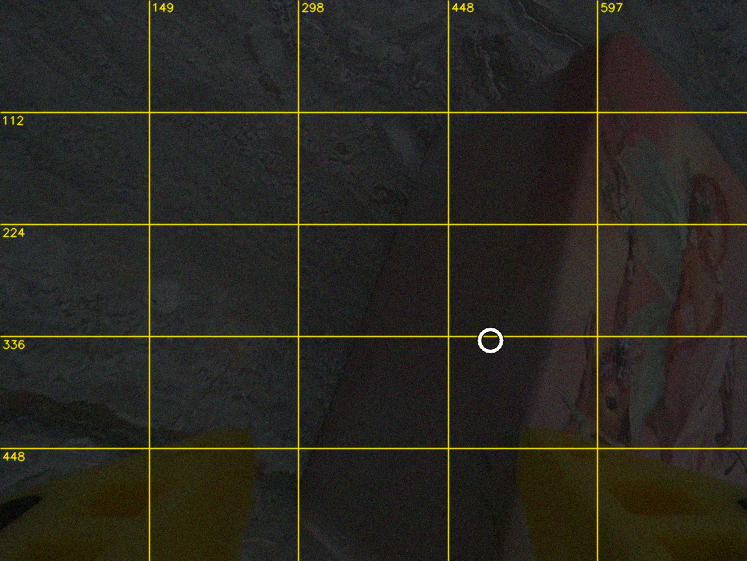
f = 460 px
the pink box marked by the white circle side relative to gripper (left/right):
right
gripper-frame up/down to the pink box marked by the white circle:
7 millimetres up
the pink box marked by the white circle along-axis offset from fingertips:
31 millimetres
